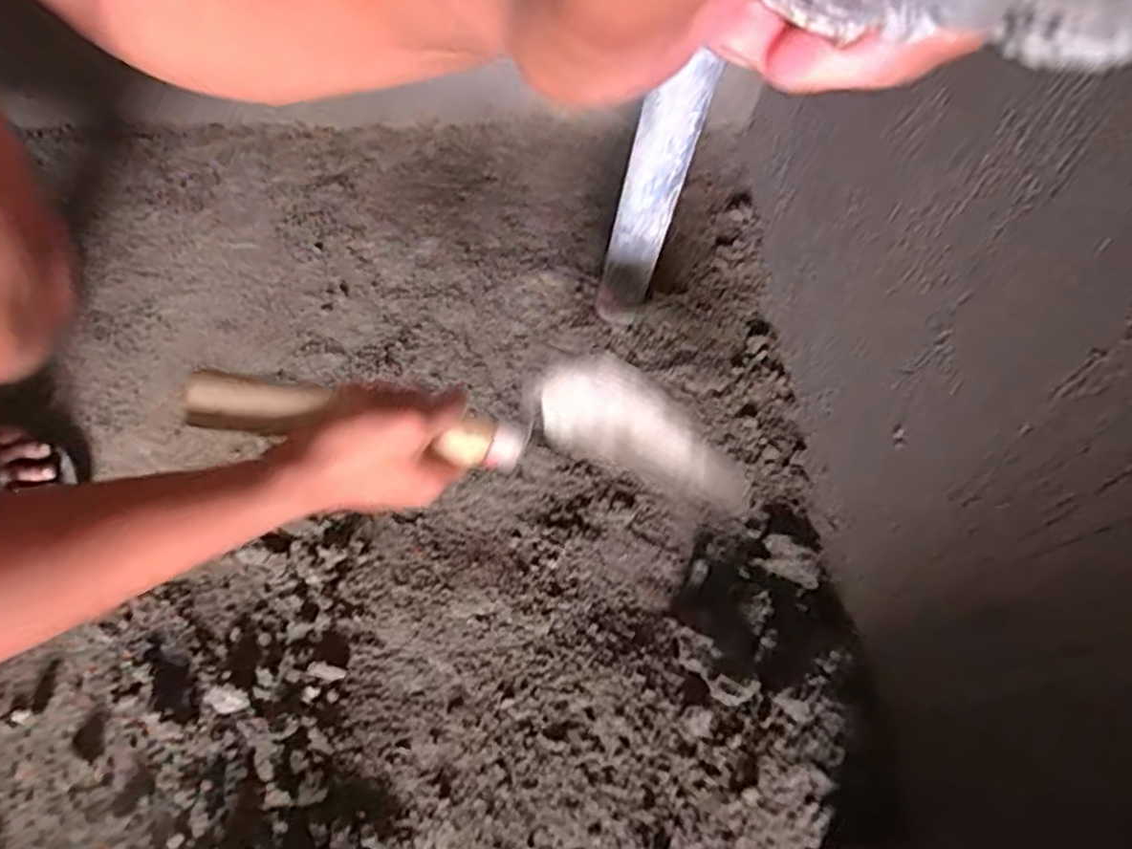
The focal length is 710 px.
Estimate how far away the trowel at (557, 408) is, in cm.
47.4
